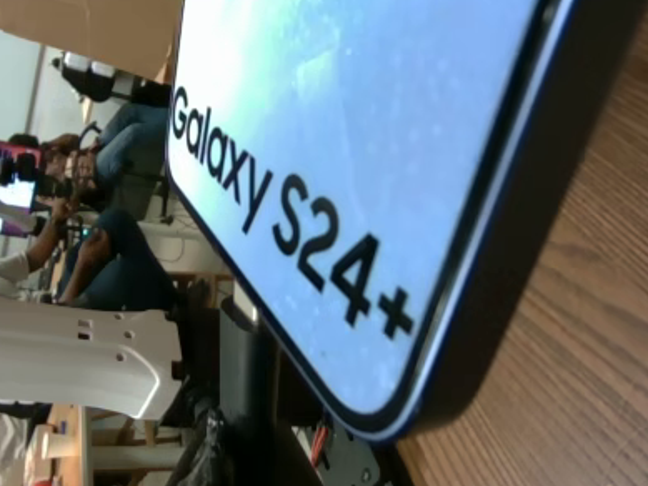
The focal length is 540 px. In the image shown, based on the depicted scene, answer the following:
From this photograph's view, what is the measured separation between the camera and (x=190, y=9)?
8.9 cm

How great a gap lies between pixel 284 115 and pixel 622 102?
1.027 feet

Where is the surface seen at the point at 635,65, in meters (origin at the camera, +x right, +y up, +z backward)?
(0.168, 0.097, -0.315)

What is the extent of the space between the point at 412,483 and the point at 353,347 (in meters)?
0.385

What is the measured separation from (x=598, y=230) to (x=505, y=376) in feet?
0.337

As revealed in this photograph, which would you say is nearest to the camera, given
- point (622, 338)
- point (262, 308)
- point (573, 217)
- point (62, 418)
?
point (262, 308)

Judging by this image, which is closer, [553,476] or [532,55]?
[532,55]

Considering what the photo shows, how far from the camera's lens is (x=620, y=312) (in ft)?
0.980

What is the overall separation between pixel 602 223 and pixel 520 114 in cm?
31.1

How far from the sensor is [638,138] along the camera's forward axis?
0.307m

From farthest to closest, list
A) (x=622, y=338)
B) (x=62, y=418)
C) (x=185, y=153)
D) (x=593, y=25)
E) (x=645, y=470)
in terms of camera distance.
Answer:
(x=62, y=418) → (x=622, y=338) → (x=645, y=470) → (x=185, y=153) → (x=593, y=25)

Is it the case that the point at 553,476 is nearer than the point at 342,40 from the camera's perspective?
No

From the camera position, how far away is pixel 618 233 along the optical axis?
306 mm

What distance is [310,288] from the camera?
2.17 inches

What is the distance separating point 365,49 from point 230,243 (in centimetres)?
3.4

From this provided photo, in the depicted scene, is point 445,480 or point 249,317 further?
point 445,480

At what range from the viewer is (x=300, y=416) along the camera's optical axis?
0.427 m

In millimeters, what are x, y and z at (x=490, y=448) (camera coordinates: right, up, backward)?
(102, -128, -347)

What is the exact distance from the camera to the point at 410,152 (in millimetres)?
44

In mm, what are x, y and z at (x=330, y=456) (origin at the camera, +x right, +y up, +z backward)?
(4, -174, -442)

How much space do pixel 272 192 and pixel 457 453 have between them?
0.349 m

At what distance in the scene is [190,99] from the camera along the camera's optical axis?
8.8cm

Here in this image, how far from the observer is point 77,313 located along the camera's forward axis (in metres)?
0.345
